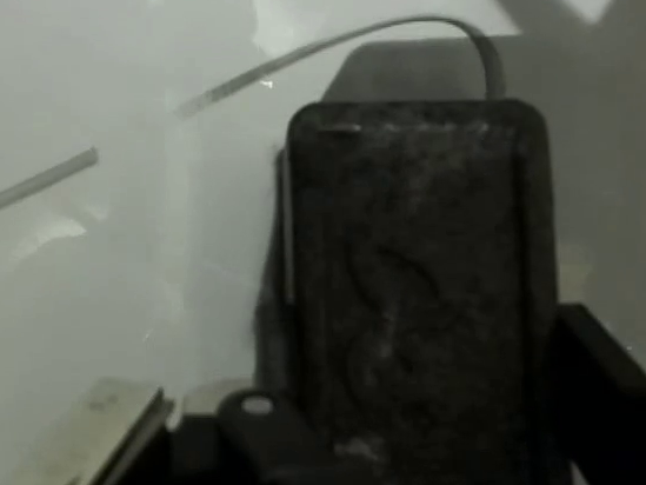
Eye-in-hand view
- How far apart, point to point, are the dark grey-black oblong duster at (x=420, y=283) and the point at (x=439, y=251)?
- 0.3 inches
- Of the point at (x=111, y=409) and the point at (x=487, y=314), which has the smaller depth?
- the point at (x=111, y=409)
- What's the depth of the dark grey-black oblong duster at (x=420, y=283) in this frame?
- 6.4 inches
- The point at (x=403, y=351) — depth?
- 6.3 inches
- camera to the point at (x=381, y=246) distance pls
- 6.4 inches
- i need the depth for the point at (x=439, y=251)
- 6.4 inches
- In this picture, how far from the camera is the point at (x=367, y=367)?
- 6.3 inches
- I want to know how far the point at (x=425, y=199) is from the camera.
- 6.5 inches
